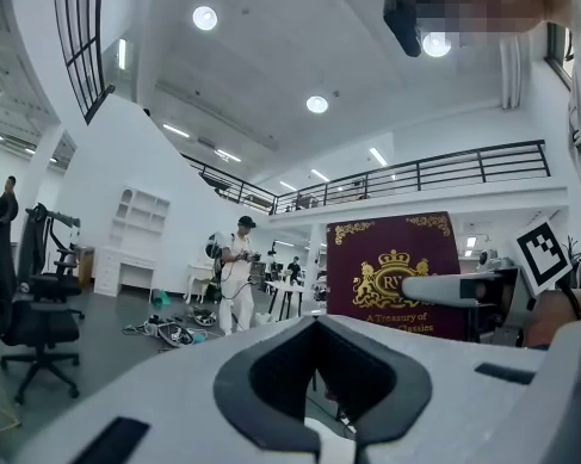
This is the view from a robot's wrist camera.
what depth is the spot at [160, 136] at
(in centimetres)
Close to 318.2 cm.
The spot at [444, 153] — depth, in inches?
Roughly 117.1 in from the viewpoint.
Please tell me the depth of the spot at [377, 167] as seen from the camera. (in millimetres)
Maybe 6699 mm.
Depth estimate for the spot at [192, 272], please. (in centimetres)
Close to 347.0 cm.
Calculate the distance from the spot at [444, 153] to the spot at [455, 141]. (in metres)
0.383 m
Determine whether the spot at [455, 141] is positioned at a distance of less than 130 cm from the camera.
No.
